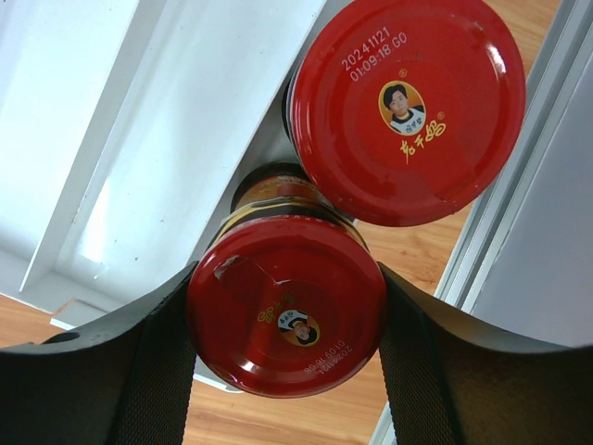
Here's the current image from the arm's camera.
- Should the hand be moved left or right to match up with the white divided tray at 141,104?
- Left.
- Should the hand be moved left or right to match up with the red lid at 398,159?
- Right.
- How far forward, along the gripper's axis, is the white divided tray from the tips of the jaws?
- 11.3 cm.
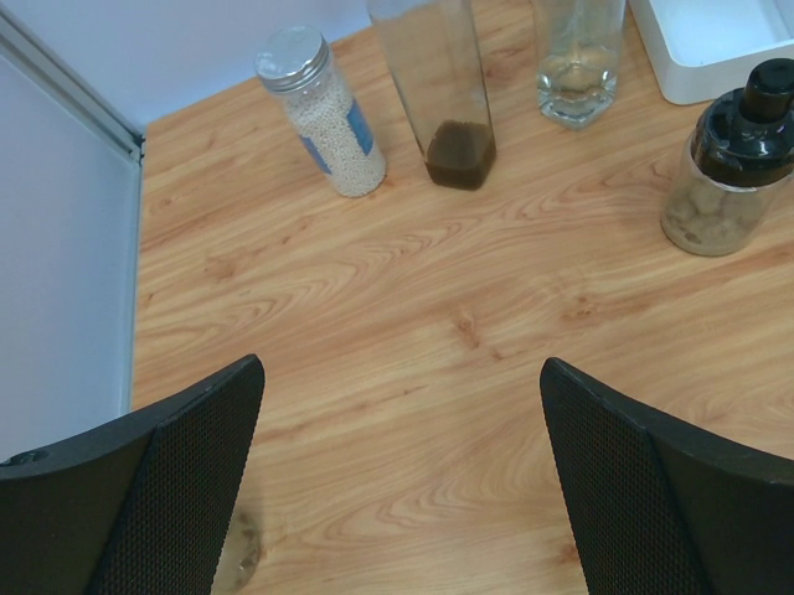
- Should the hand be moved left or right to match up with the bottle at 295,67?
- Left.
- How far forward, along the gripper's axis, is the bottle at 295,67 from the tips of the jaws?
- 27.6 cm.
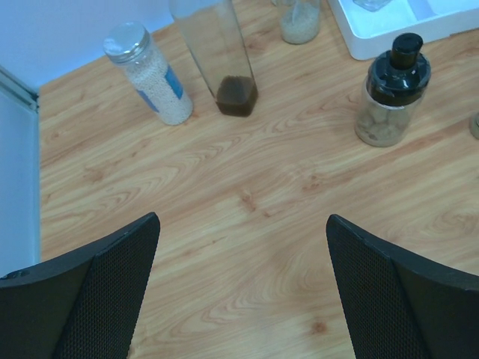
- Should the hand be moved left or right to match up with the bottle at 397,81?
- Right.
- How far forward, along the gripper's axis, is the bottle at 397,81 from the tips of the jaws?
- 17.6 cm.
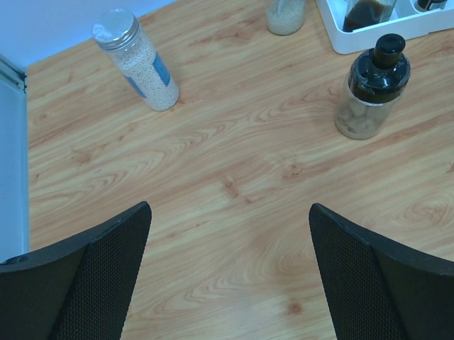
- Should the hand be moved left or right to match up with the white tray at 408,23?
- Right.
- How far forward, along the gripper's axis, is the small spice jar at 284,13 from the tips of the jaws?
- 39.1 cm.
